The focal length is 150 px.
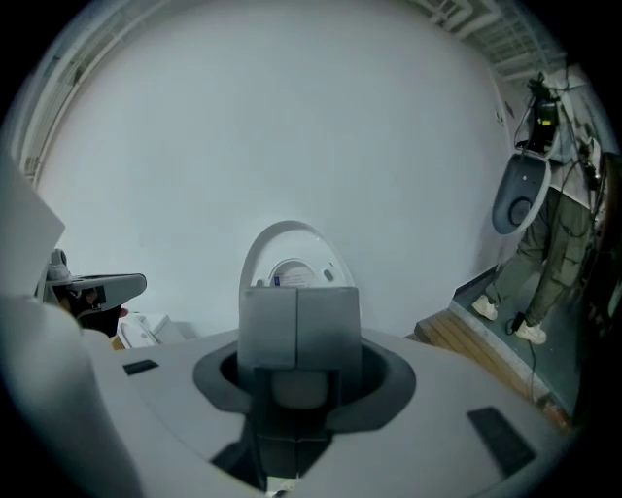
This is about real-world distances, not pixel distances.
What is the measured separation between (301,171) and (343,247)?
0.332 metres

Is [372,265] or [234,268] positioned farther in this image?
[372,265]

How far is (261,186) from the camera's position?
1.577 feet

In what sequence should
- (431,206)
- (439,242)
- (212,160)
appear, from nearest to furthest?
(212,160), (431,206), (439,242)

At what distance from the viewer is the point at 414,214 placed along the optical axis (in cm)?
57.9

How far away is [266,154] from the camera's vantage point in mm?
447

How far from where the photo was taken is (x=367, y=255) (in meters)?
0.616

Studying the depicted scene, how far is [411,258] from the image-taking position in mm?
653

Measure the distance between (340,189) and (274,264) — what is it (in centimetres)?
35.8

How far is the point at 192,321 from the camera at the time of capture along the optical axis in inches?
25.14

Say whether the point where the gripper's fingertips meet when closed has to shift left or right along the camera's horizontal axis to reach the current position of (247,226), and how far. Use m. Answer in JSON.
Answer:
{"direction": "left", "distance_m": 0.216}

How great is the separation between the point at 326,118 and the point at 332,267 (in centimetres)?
53.7

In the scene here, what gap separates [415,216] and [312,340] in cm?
74.5

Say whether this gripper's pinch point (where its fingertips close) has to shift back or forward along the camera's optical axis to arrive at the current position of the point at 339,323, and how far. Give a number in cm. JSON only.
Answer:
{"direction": "back", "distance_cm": 4.0}

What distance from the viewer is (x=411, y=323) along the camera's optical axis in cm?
84.4

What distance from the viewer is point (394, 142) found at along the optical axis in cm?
47.0

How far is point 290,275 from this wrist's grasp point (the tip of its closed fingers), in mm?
412

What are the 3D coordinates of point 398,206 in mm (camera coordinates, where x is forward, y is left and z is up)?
(560, -392, 192)

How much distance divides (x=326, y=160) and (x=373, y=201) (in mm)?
244

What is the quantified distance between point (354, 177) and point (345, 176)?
0.116ft

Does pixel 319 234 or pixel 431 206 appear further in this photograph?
pixel 431 206

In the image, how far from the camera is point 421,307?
0.803 metres

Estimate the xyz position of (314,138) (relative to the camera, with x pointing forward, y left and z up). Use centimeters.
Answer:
(44.5, -2.4, 39.8)

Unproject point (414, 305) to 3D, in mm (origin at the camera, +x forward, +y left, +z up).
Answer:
(782, -676, -346)

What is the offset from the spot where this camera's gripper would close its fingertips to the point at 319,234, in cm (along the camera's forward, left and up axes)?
(37.1, -4.5, 10.7)

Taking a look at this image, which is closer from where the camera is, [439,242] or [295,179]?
[295,179]

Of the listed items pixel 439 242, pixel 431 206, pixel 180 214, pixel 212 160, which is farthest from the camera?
pixel 439 242
